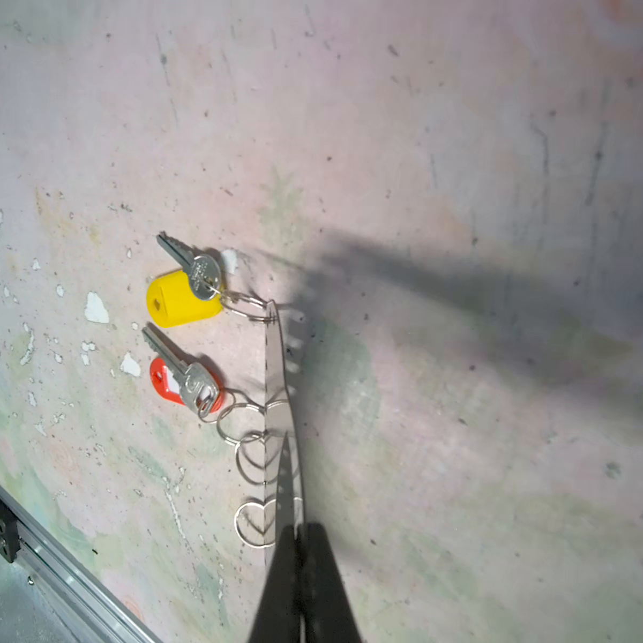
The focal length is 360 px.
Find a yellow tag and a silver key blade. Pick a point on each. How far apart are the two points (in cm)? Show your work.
Yellow tag: pixel (173, 304), depth ≈ 17.0 cm
Silver key blade: pixel (180, 253), depth ≈ 16.1 cm
Gap in the image plane ≈ 2.2 cm
Depth gap = 17.0 - 16.1 = 0.9 cm
Distance = √(gap in the image plane² + depth gap²) = √(2.2² + 0.9²) = 2.4 cm
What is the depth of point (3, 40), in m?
0.175
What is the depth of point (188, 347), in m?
0.177
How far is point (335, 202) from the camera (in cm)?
12.3
